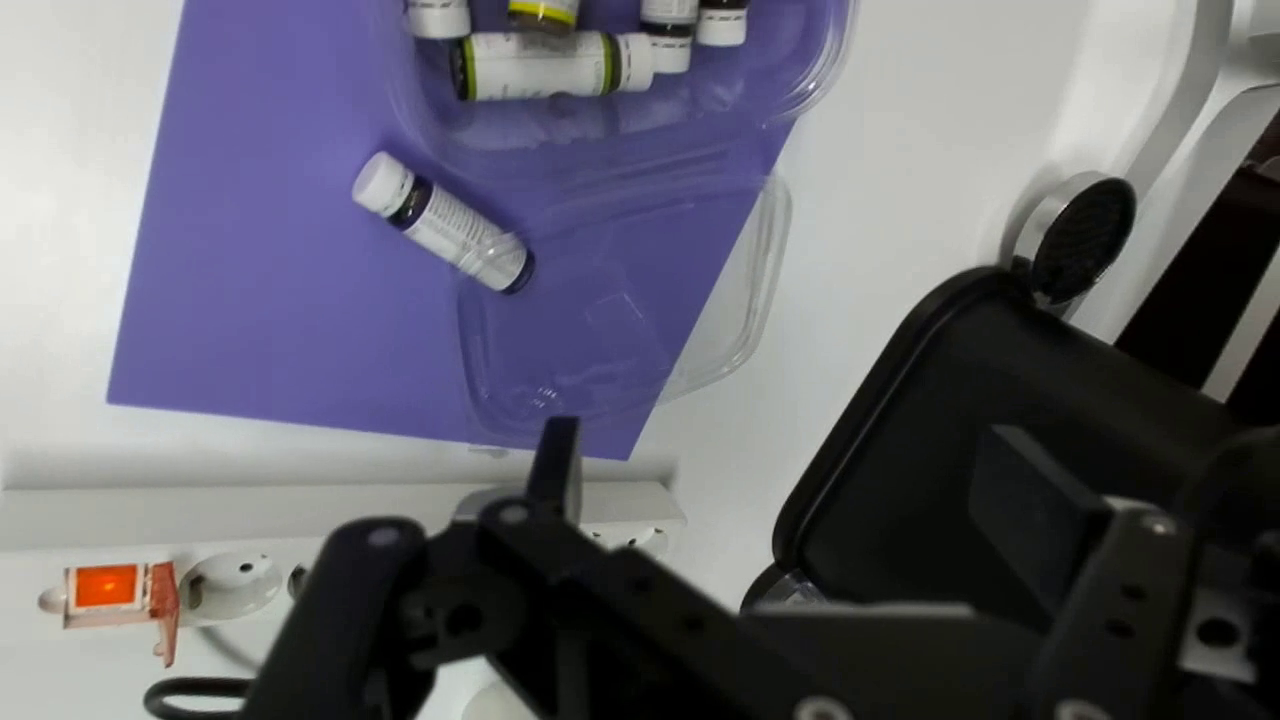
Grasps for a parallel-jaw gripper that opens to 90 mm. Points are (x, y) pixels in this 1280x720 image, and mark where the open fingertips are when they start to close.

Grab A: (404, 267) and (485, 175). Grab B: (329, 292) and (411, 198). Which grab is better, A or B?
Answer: A

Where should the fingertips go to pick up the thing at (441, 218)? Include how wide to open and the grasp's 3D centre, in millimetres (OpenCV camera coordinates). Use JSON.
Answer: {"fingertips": [[415, 263], [475, 177]], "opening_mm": 46, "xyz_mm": [-87, -62, 318]}

